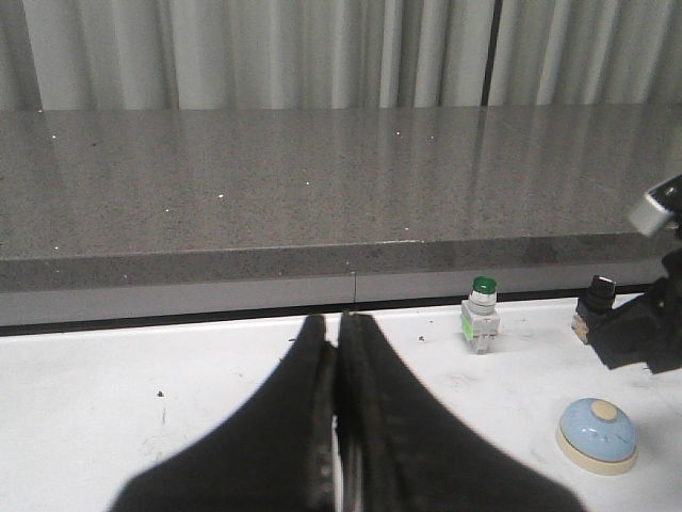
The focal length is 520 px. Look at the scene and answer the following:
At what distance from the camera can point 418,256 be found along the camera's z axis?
604mm

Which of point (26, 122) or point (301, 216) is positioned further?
point (26, 122)

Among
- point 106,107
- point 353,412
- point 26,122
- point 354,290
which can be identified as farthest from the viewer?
point 106,107

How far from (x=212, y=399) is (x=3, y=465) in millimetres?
173

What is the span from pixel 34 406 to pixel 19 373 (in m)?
0.059

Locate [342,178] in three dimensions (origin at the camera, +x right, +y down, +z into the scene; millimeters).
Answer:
(1, -79, 768)

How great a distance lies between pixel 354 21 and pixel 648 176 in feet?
2.083

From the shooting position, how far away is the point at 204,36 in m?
1.063

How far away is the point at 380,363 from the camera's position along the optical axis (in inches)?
3.67

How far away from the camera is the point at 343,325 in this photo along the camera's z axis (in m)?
0.114

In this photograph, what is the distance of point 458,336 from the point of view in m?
0.593

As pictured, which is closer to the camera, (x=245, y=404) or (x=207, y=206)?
(x=245, y=404)

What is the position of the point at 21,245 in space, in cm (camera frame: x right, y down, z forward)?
(-34.6, 1.5, 56.9)

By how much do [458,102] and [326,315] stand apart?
749 millimetres

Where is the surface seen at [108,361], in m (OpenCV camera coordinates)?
(-0.243, 0.134, 0.548)

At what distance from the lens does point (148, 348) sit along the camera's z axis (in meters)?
0.567

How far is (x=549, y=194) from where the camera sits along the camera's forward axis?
0.718 meters

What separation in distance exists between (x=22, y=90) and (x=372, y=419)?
1256 millimetres

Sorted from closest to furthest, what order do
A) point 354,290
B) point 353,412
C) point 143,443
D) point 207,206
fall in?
point 353,412 < point 143,443 < point 354,290 < point 207,206

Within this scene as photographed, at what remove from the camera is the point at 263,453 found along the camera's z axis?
64 millimetres

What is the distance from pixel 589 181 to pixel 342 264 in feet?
1.348

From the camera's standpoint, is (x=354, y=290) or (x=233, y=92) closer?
(x=354, y=290)

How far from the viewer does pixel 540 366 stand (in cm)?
54.9
